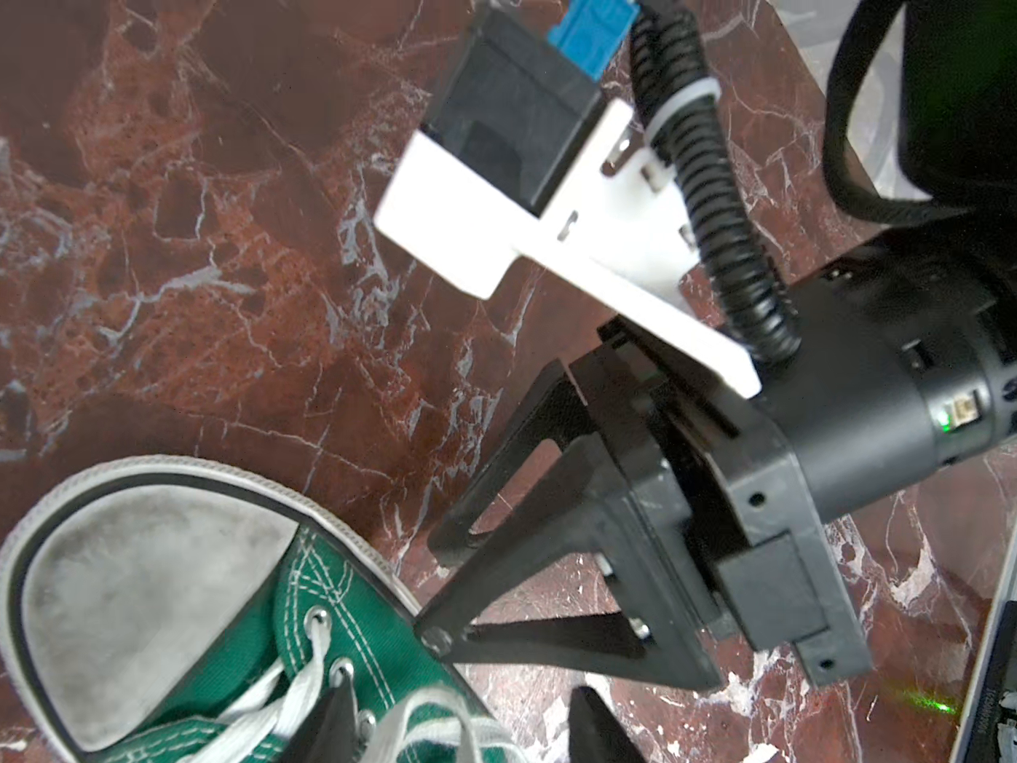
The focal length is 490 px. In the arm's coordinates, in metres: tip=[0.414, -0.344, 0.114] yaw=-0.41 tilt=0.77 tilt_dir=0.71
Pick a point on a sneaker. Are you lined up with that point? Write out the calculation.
Sneaker: pixel (189, 598)
Spot straight below the gripper: (370, 651)
Offset right in the picture ≈ -0.053 m
Offset up in the picture ≈ 0.019 m
Picture right, in the arm's axes = (cos(yaw), sin(yaw)) = (cos(-0.41), sin(-0.41)) = (0.917, -0.399)
Picture up, in the arm's axes = (-sin(yaw), cos(yaw)) = (0.399, 0.917)
Move = offset right * picture right + offset up * picture up = -0.053 * (0.917, -0.399) + 0.019 * (0.399, 0.917) = (-0.041, 0.039) m
Target = tip + move = (0.414, -0.344) + (-0.041, 0.039) = (0.373, -0.305) m
Distance to move = sqrt((-0.041)^2 + 0.039^2) = 0.057 m
Lined up (within 0.02 m)? 0.057 >= 0.02, so no
